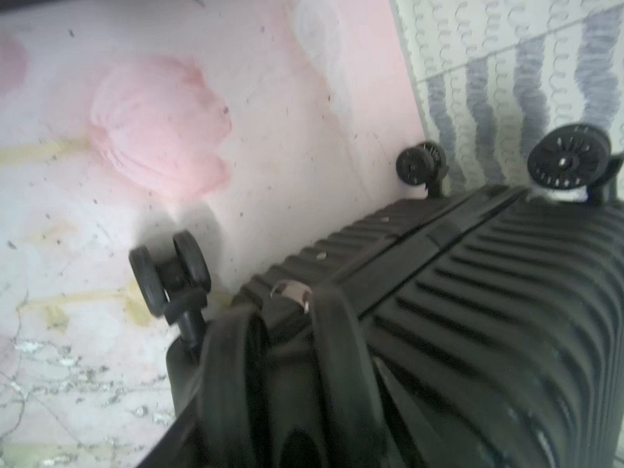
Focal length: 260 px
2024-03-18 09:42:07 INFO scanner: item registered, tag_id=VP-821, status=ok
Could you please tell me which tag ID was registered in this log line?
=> VP-821
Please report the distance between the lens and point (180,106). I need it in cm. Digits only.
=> 21.2
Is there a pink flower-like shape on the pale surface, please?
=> Yes, there is a pink flower-like shape on the pale surface.
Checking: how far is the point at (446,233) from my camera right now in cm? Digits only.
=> 21.0
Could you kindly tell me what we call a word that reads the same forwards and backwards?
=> A palindrome
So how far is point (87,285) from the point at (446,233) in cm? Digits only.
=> 27.4
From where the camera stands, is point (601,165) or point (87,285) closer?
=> point (87,285)
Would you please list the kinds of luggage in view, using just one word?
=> Suitcase
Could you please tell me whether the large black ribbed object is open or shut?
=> It is shut.
